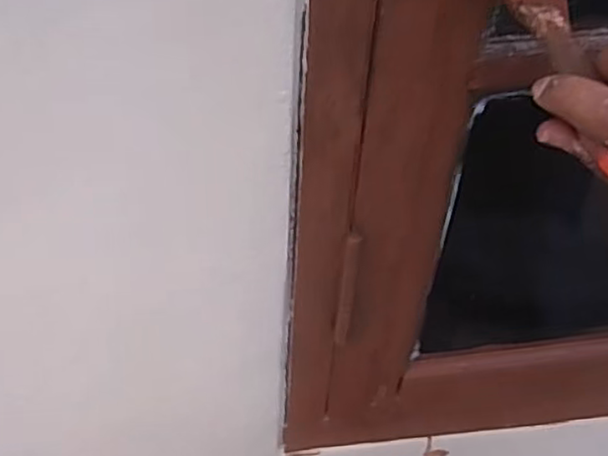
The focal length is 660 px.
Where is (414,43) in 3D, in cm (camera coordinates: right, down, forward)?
(6.0, -10.2, 37.7)

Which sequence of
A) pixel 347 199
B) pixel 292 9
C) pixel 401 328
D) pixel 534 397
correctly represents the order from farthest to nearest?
pixel 534 397
pixel 401 328
pixel 347 199
pixel 292 9

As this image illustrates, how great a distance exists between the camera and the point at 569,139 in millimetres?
275

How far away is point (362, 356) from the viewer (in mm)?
551

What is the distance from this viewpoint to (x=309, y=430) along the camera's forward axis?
1.972 ft

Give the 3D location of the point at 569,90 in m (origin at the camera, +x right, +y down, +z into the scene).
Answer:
(0.100, -0.052, 0.264)

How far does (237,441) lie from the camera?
3.564 feet

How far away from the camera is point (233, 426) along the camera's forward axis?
108.5 cm

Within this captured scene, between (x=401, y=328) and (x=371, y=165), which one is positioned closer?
(x=371, y=165)

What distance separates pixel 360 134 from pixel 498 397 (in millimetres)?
335

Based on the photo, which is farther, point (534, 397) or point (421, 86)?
point (534, 397)

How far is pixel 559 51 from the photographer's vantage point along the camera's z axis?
0.957ft

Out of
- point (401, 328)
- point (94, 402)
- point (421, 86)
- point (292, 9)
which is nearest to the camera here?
point (292, 9)

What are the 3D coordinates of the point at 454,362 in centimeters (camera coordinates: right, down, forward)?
(13.1, 12.0, 59.7)

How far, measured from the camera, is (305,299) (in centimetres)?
49.3

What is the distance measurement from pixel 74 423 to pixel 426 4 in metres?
0.953

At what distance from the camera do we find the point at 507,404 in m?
0.630

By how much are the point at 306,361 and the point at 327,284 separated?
0.296 ft

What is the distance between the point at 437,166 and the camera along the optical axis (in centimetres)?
44.1

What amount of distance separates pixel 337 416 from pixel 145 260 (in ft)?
1.890

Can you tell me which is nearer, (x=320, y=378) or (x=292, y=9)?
(x=292, y=9)

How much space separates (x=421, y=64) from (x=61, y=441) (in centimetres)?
94.8

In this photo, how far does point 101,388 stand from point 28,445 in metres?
0.153
